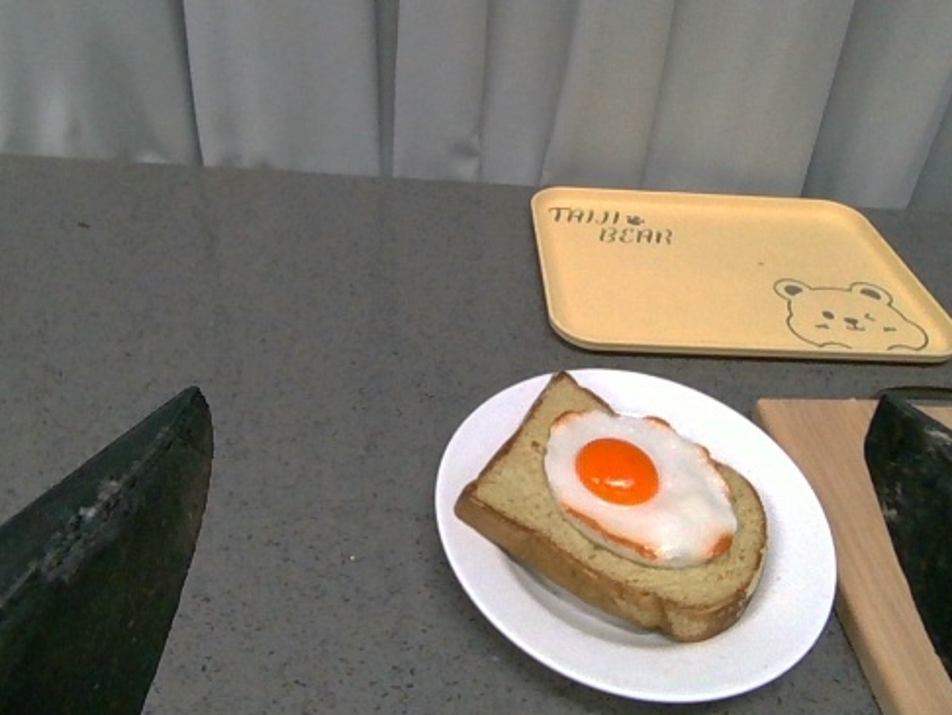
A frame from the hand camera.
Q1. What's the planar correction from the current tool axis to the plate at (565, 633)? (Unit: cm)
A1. right 3.7 cm / down 23.9 cm

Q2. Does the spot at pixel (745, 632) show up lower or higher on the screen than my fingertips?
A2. lower

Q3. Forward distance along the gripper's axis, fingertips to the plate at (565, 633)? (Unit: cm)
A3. 14.1 cm

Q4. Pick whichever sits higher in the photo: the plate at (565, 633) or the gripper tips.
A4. the gripper tips

